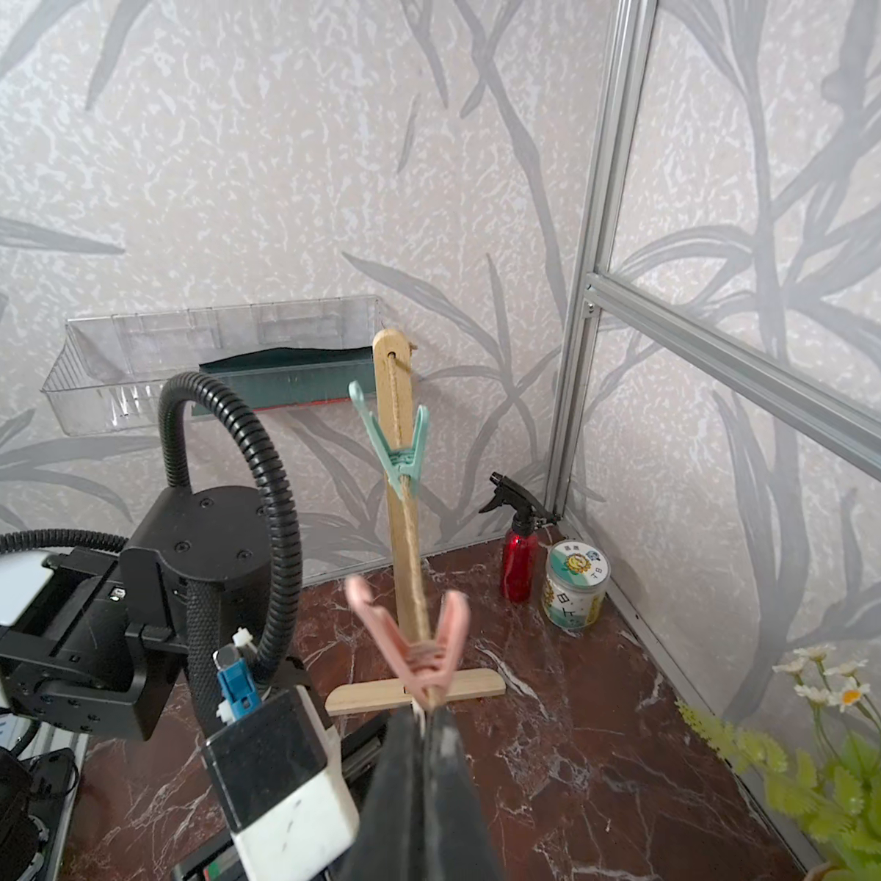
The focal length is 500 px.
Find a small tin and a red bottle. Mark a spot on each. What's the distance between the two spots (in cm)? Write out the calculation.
Small tin: pixel (578, 567), depth ≈ 67.5 cm
Red bottle: pixel (529, 515), depth ≈ 66.6 cm
Offset in the image plane ≈ 9.5 cm
Depth offset = 67.5 - 66.6 = 0.9 cm
Distance = √(offset in the image plane² + depth offset²) = √(9.5² + 0.9²) = 9.5 cm
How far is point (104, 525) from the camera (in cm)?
69.5
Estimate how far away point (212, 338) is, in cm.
60.0
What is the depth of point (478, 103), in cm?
55.6
